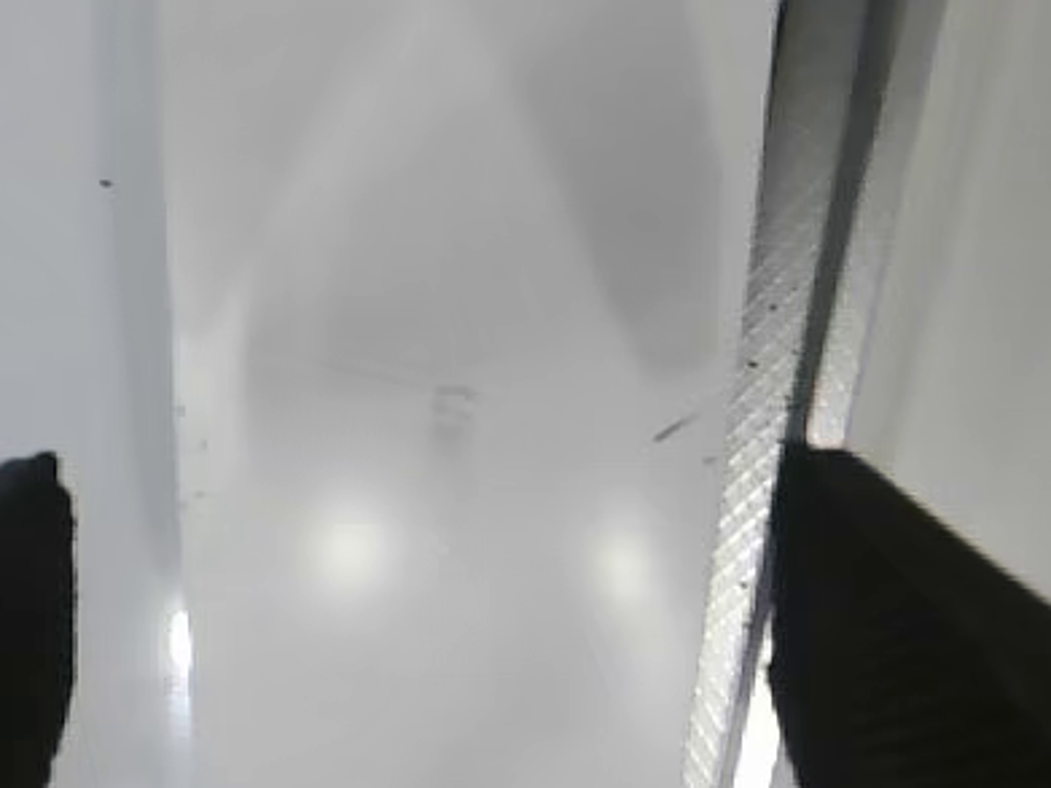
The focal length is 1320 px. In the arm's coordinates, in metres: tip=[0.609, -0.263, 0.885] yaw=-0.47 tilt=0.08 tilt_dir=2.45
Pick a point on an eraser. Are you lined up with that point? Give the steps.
Eraser: at (466, 337)
Going straight down, the gripper lands at: (426, 423)
Error right in the image: about 0.004 m
Error up in the image: about 0.010 m
Image right, in the arm's axes = (cos(yaw), sin(yaw)) = (cos(-0.47), sin(-0.47)) = (0.892, -0.453)
Image up, in the arm's axes = (-sin(yaw), cos(yaw)) = (0.453, 0.892)
Move = error right * image right + error up * image up = 0.004 * (0.892, -0.453) + 0.010 * (0.453, 0.892) = (0.008, 0.007) m
Goal = tip + move = (0.609, -0.263) + (0.008, 0.007) = (0.617, -0.256) m
Distance to move = sqrt(0.008^2 + 0.007^2) = 0.011 m
Lined up (within 0.02 m)? 0.011 < 0.02, so yes
